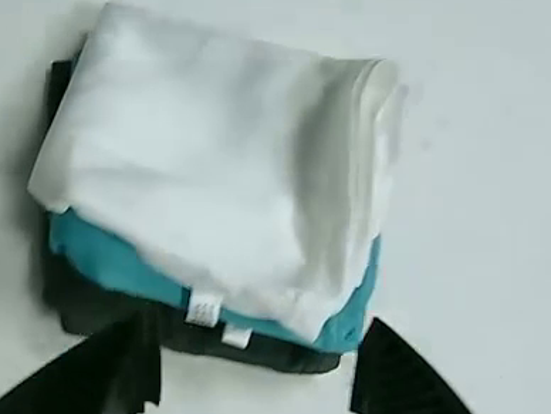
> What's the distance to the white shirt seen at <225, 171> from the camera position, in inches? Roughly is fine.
12 inches.
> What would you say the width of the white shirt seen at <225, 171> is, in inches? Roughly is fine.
6 inches.
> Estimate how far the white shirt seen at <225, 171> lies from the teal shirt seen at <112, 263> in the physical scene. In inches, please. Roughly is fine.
3 inches.
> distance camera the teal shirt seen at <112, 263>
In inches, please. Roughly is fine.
11 inches.
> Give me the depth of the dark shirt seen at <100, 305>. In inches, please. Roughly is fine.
12 inches.
